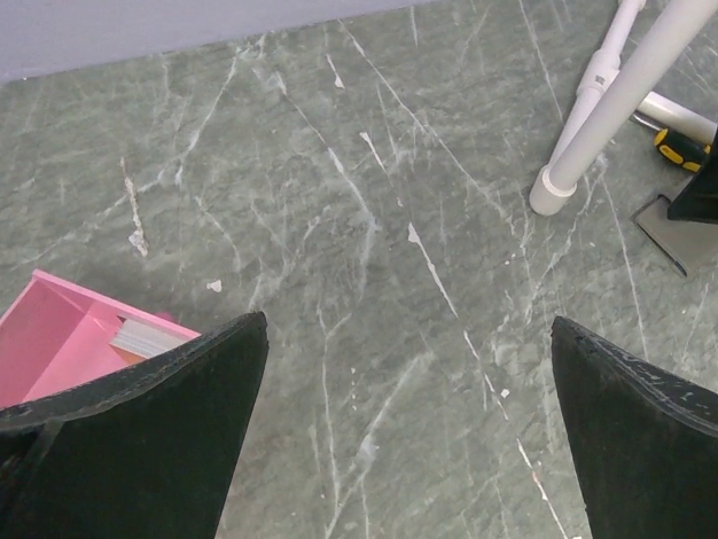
**Determine if the pink box at <45, 350> sits right or left of the white pipe at <599, 131> in the picture.**
Left

**The pink box at <45, 350> doesn't move. Which direction in the frame, up or down, does the white pipe at <599, 131> have to travel to reach it?**
Down

**Does a 0.04 m forward stroke of the gripper carry the fingertips past the pink box at <45, 350>?**
Nope

